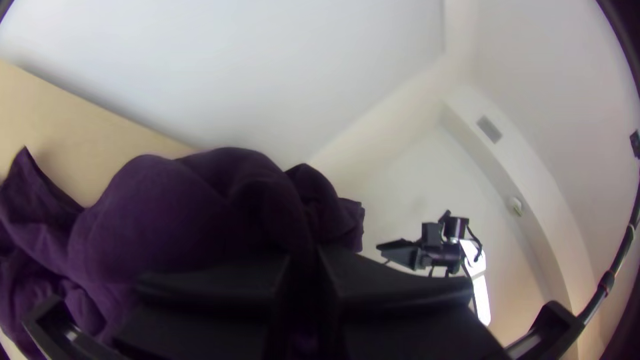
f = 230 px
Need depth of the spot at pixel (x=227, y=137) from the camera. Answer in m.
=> The spot at pixel (x=227, y=137) sits about 0.860 m away.
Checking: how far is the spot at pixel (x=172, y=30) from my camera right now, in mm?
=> Roughly 439 mm from the viewpoint.
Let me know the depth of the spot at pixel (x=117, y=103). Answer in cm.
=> It's about 49.4 cm away.
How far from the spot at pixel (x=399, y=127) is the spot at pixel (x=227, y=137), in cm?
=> Approximately 122.6 cm.
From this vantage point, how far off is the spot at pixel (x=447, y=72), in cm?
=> I'd estimate 126.1 cm.
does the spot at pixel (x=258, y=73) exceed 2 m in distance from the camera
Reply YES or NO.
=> NO
